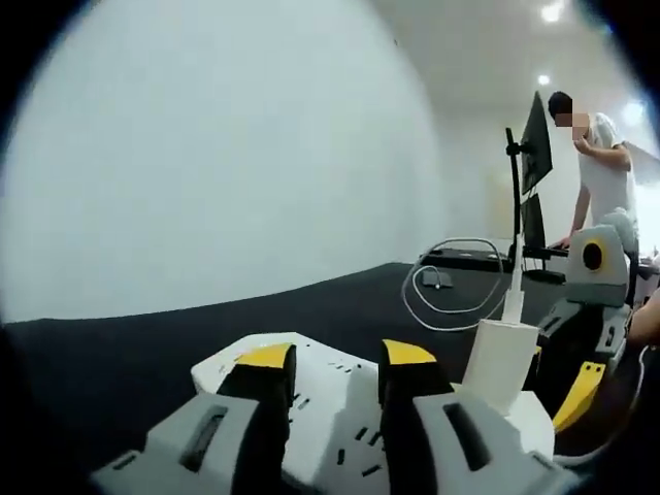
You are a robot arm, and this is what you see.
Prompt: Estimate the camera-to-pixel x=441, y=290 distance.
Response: 43.9 cm

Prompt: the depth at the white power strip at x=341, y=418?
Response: 8.0 cm

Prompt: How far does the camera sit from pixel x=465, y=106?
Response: 187.9 cm

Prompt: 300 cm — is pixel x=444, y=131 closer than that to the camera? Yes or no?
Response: yes

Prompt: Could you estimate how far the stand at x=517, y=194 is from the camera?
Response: 78.4 cm

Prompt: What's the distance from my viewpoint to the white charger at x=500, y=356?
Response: 6.8 cm

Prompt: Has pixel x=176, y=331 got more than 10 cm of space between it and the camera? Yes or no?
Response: yes

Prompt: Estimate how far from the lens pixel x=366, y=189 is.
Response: 68.4 cm

